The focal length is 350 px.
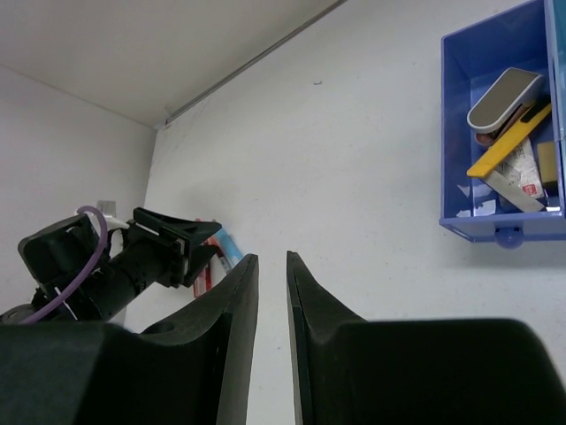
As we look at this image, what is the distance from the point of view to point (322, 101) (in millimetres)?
486

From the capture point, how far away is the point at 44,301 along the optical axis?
0.35 meters

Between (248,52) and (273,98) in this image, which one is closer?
(273,98)

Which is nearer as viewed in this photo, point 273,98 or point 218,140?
point 273,98

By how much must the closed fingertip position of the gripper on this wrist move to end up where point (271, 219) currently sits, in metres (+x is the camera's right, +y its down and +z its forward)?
(-0.013, -0.013, 0.344)

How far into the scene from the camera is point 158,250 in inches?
17.57

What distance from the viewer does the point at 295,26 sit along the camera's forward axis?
0.60 meters

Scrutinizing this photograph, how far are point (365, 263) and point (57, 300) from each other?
31.1 centimetres

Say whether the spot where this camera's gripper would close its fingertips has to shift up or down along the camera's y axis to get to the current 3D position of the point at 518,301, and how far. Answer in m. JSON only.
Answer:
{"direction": "down", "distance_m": 0.048}

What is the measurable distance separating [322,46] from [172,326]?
1.739 feet

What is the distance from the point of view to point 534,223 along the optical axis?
225mm

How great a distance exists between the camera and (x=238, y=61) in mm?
689

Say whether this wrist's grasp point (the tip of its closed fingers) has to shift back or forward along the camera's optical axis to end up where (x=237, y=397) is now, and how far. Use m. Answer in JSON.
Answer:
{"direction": "back", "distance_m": 0.067}

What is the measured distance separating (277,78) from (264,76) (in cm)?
3.8

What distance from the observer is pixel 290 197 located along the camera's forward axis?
479 millimetres

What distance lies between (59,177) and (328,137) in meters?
0.61

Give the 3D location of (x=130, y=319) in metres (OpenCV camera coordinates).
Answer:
(-0.319, 0.215, 0.717)

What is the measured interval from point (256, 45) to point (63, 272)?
50.8 centimetres

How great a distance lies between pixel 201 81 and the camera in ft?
2.45

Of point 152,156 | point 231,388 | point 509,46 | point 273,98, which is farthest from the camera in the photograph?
point 152,156

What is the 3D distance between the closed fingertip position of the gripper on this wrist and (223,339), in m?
0.08

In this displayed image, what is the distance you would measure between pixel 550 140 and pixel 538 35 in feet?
0.28

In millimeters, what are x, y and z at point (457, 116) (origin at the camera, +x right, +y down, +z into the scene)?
(148, -84, 297)

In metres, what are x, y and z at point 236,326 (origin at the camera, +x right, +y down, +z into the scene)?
(-0.011, 0.026, 0.082)

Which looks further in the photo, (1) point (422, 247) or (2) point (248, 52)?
(2) point (248, 52)

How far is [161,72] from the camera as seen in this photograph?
722 millimetres

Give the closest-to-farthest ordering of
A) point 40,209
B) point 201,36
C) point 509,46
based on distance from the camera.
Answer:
point 509,46, point 201,36, point 40,209
